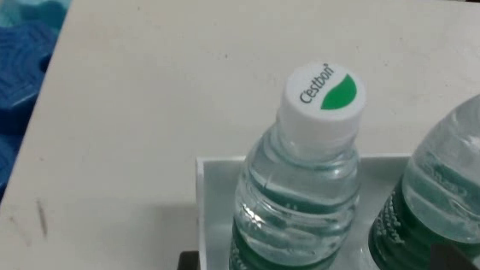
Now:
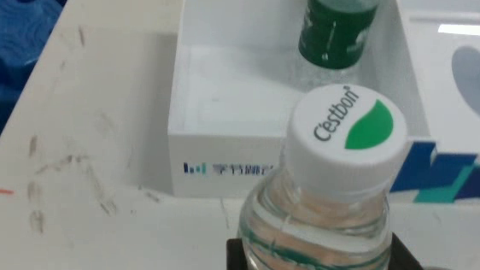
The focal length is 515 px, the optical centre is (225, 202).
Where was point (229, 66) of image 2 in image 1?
hidden
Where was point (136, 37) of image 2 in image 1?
[123, 214]
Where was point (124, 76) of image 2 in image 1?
out of view
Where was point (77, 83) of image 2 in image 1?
out of view
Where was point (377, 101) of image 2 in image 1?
moved
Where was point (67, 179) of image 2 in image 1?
out of view
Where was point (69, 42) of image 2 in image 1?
[25, 232]
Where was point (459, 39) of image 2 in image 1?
out of view
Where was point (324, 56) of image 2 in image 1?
out of view
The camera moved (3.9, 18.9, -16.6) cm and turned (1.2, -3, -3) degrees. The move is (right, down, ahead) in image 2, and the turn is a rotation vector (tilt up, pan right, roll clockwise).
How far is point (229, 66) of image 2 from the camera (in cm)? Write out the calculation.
In image 1: hidden, so can't triangulate
Depth by eye ≈ 52.5 cm
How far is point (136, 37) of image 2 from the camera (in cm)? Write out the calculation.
In image 1: (123, 214)
Lens distortion: small
Without the rotation = (123, 214) rotated by (-1.2, 3, 3) degrees = (150, 220)
Shift in y = 220 − 37 = 183 px
Pixels from centre = 220 − 202 = 18 px
Depth = (focal length × move down − pixels from centre × move ahead) / shift = (515 × 18.9 − 18 × (-16.6)) / 183 = (9733.5 − (-298.8)) / 183 = 10032.3 / 183 = 54.8 cm
